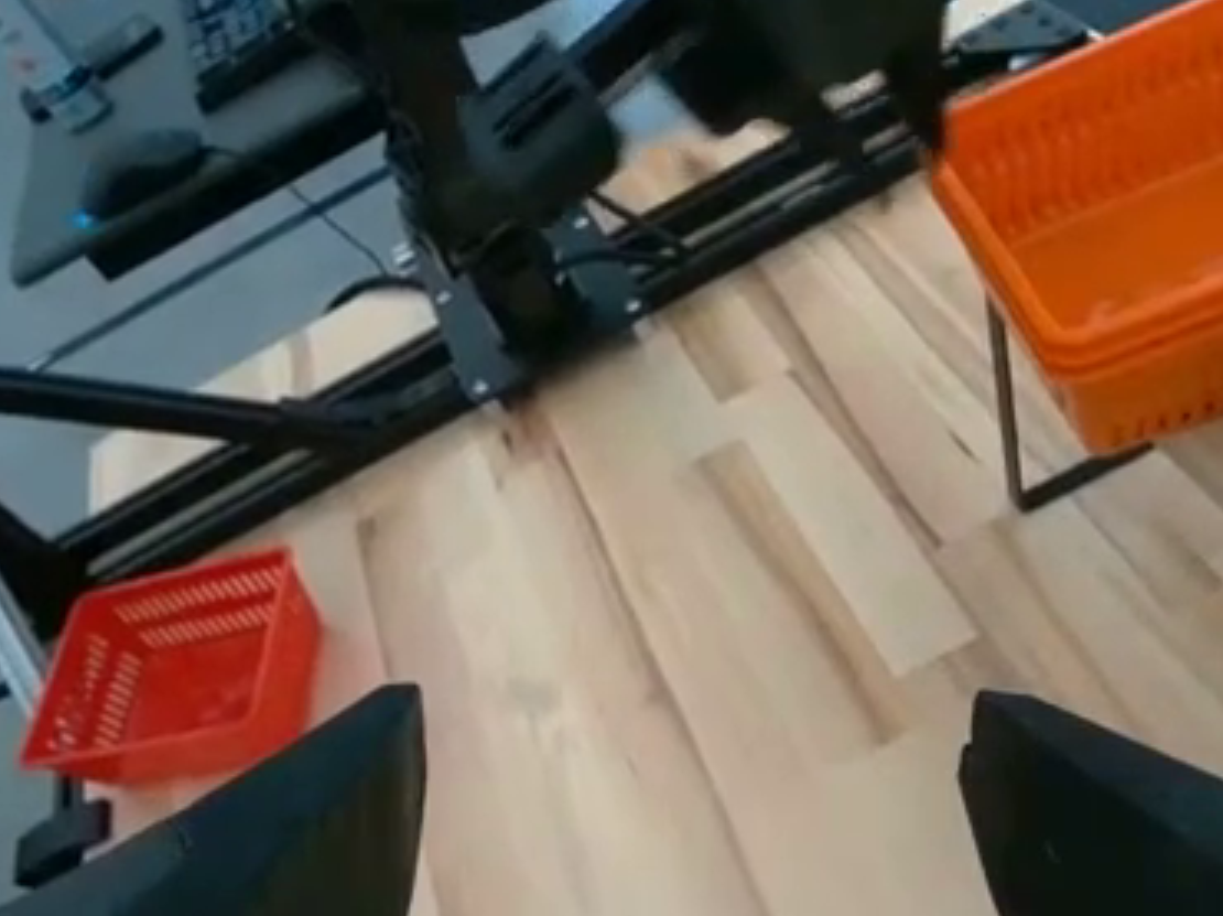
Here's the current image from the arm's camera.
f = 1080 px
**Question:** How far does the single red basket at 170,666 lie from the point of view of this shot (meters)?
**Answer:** 0.649 meters

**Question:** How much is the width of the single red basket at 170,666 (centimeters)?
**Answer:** 16.0 centimeters

